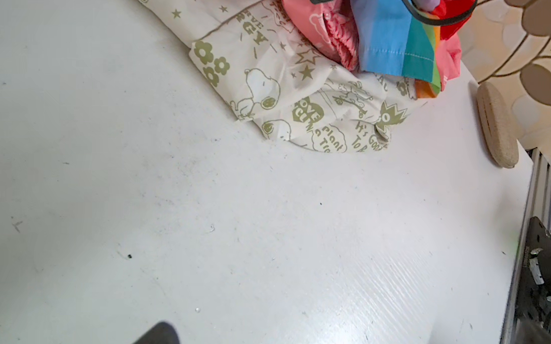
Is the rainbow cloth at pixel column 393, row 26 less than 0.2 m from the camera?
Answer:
no
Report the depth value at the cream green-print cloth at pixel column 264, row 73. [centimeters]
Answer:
Depth: 29.2 cm.
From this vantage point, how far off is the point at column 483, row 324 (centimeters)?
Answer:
The camera is 36.9 cm from the point at column 483, row 324.
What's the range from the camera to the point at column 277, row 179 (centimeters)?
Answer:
The depth is 31.4 cm.
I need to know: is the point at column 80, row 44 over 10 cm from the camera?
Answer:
yes
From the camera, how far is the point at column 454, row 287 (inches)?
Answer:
Around 14.5 in.
